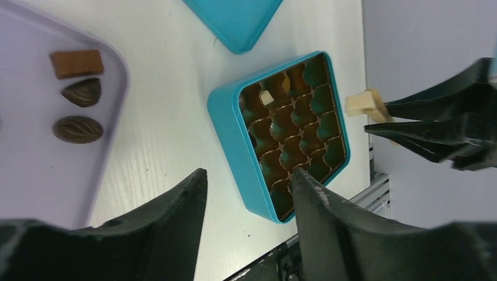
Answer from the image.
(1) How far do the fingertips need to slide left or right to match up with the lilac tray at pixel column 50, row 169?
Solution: 16.8 cm left
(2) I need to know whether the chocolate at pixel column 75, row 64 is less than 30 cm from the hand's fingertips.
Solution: yes
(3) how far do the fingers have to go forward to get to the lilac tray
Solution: 3.7 cm
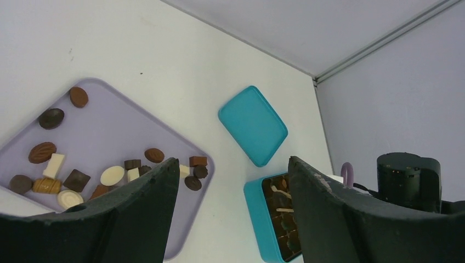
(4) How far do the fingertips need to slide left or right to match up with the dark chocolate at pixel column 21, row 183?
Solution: 28.4 cm left
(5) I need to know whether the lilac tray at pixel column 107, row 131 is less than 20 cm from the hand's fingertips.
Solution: no
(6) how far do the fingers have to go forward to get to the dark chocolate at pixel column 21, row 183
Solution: 6.8 cm
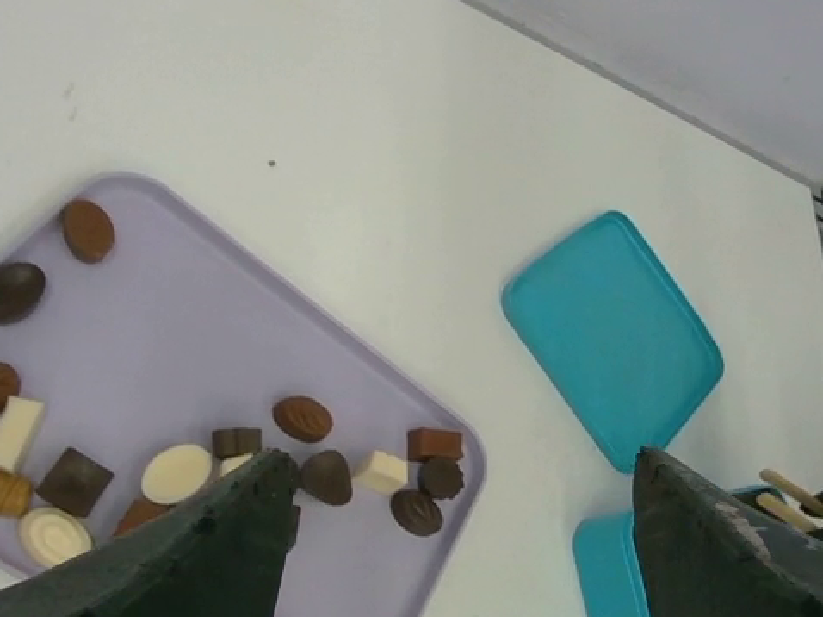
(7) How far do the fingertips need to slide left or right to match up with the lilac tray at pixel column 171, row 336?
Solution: 16.9 cm left
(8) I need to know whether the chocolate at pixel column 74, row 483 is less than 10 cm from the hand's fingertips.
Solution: no
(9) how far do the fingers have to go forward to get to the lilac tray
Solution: 21.0 cm
